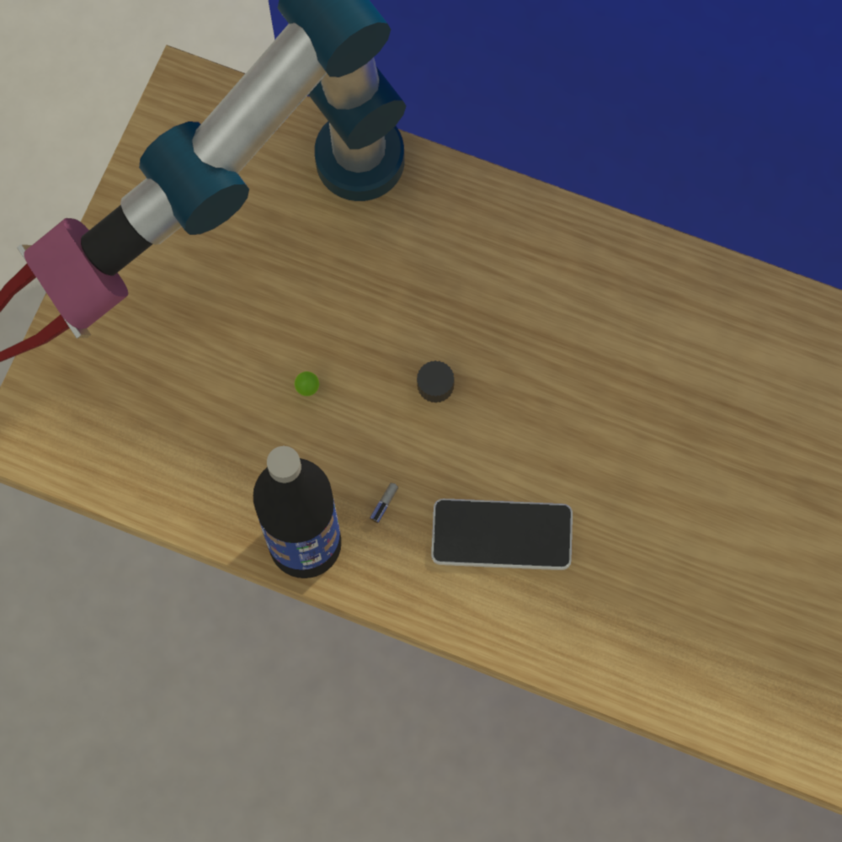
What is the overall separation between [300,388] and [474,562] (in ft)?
0.854

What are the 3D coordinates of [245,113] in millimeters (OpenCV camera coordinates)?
(-166, -291, 2012)

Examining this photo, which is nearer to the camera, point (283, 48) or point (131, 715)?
point (283, 48)

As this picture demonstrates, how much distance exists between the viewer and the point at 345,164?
2.288 m

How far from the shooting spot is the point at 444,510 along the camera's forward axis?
2214 millimetres

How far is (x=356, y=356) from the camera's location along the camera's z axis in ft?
7.462

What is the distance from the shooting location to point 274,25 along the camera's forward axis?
283.2cm

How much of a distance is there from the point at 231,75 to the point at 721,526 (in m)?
0.741

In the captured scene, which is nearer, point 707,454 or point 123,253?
point 123,253

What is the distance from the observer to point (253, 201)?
233.0cm

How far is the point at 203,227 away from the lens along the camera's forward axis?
206.5 centimetres

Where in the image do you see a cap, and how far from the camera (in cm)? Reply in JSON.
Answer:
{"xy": [435, 381], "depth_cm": 224.0}

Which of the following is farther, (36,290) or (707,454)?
(36,290)

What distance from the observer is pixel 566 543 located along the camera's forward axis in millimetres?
2201

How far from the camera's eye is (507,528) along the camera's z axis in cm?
220.7

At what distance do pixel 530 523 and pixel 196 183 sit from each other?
1.650 feet

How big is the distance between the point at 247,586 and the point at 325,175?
101.8cm

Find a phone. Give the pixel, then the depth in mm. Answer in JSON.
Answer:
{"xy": [502, 534], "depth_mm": 2205}

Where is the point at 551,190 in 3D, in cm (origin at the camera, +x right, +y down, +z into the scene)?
(14.3, -25.2, 232.9)
